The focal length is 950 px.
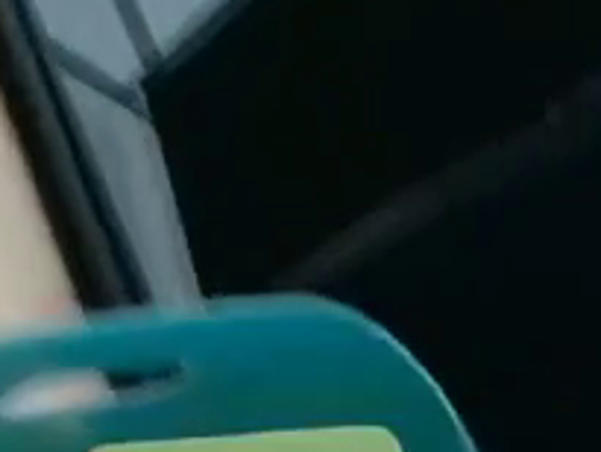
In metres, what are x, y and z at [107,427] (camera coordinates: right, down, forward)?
(-0.053, 0.055, 0.251)

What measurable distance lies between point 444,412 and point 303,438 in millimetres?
192

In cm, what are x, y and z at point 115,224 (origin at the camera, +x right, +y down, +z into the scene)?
(-7.3, 0.0, 36.7)

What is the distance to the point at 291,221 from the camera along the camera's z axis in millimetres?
1542

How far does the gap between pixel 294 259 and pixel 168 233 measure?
276 mm

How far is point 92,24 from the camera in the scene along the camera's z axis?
182.2cm

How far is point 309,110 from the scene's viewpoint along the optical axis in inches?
60.84

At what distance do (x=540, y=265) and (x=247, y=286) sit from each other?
494mm

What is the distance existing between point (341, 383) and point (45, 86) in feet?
0.609

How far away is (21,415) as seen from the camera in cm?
22.4

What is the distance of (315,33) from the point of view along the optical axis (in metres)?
1.551

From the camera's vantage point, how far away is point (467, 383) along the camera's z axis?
1.388 m

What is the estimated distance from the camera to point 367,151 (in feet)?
4.766

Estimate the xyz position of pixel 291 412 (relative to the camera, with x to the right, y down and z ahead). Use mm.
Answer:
(-3, 54, 274)

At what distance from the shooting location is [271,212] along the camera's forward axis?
1.573 metres

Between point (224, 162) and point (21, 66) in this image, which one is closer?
point (21, 66)

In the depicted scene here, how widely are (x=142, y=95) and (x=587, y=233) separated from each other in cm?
90.2

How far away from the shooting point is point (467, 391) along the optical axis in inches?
54.76

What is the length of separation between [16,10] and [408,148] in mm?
1049
